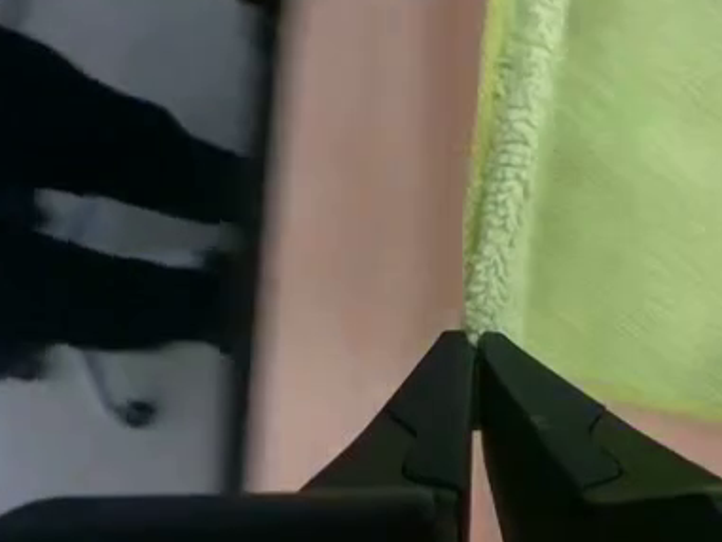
direct distance the spot at pixel <578, 194>–the spot at pixel <717, 289> (centimetres): 5.3
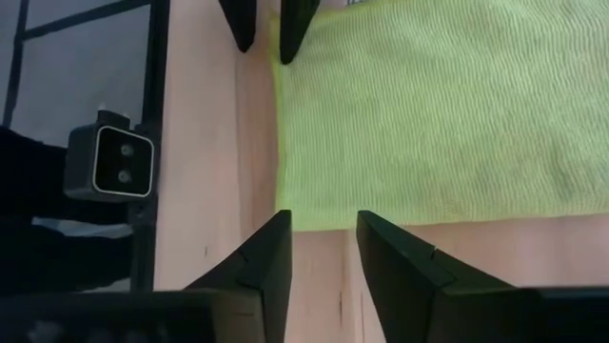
direct distance the spot at pixel <160, 69>–the spot at pixel <329, 171> (centimetres): 16.6
